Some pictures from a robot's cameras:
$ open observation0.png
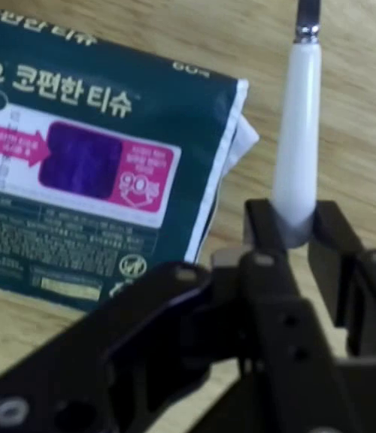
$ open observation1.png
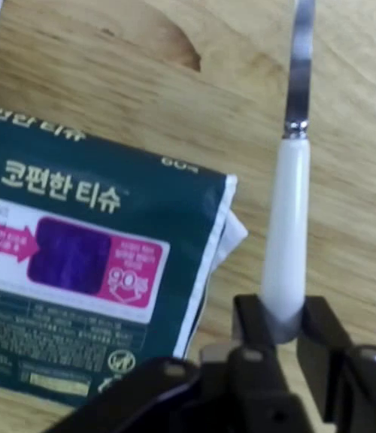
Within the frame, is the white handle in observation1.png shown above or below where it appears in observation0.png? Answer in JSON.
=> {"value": "below"}
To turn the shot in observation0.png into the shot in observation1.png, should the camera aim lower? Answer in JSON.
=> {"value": "no"}
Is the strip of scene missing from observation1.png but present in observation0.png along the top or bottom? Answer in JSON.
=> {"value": "bottom"}
